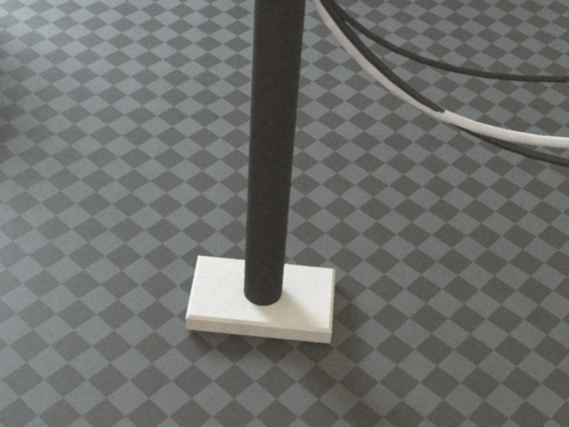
* **pixel (361,354) observed depth:** 62.4 cm
* **further back: pixel (235,214) or pixel (567,146):** Pixel (235,214)
* **sensor-to-pixel (212,286) distance:** 63.9 cm
